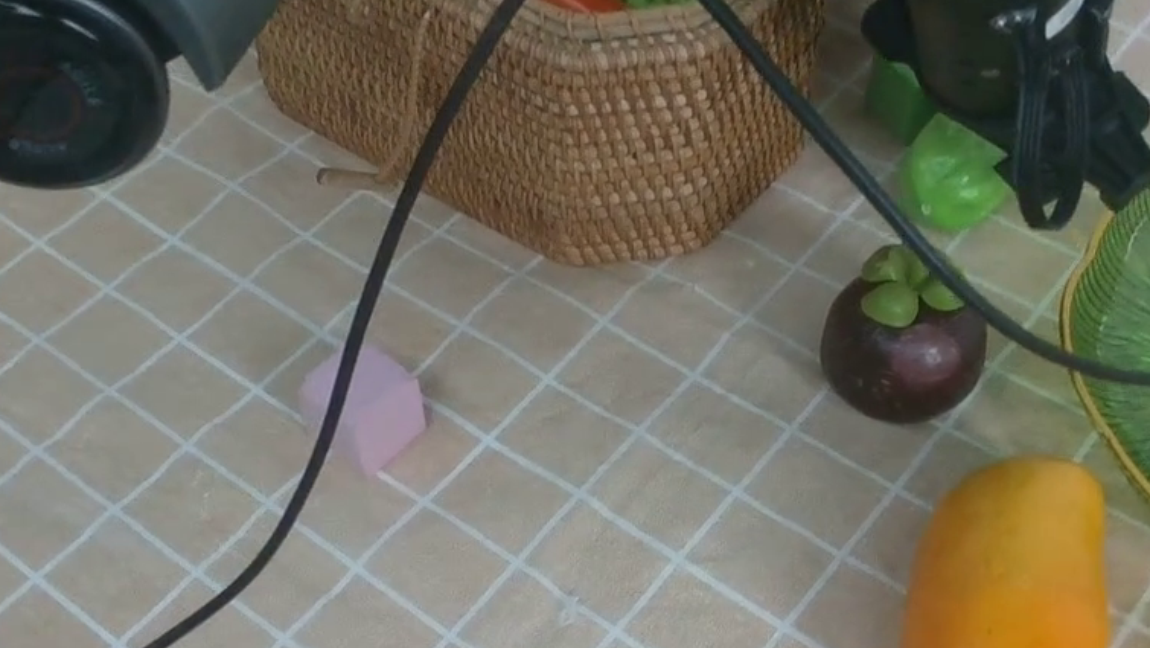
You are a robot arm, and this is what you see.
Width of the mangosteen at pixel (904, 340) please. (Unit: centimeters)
Probably around 6.2 cm.
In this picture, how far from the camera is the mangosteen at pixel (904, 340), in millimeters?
528 mm.
